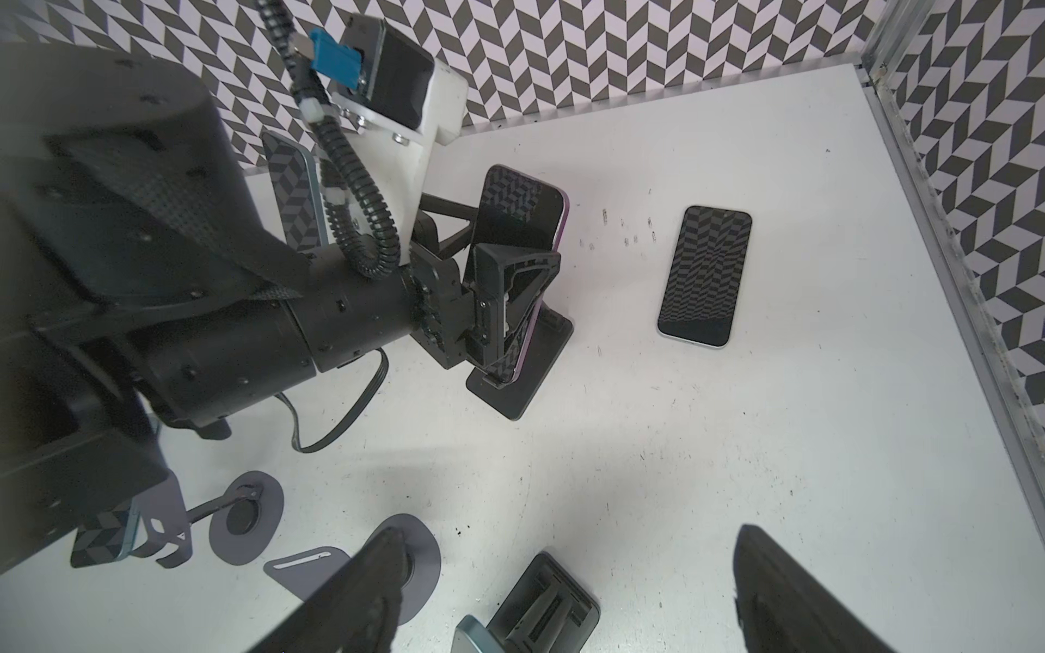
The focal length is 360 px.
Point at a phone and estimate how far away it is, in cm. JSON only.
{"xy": [698, 305], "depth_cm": 37.7}
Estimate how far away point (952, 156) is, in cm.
36.3
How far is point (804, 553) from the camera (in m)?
0.298
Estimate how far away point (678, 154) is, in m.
0.455
